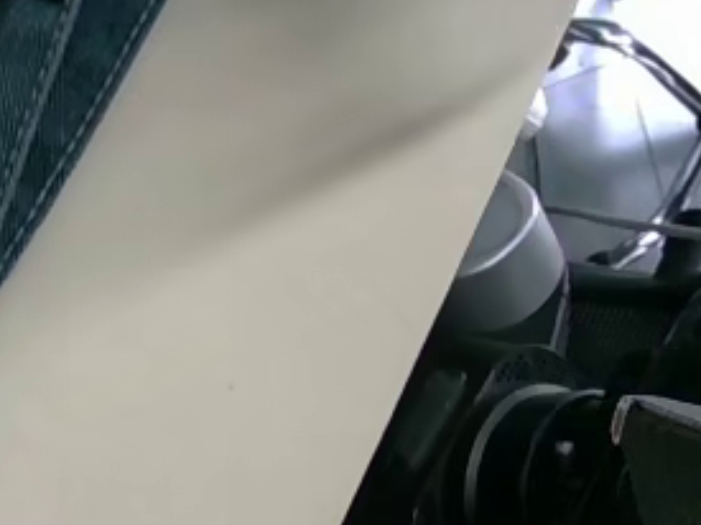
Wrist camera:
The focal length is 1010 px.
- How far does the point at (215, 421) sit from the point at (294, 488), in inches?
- 1.0 inches
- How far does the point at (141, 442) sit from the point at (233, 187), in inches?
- 2.6 inches
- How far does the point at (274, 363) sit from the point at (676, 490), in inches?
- 6.0 inches
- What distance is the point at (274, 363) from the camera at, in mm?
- 241 millimetres
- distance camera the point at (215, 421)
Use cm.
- 22.7 centimetres
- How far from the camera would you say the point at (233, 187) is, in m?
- 0.243 metres
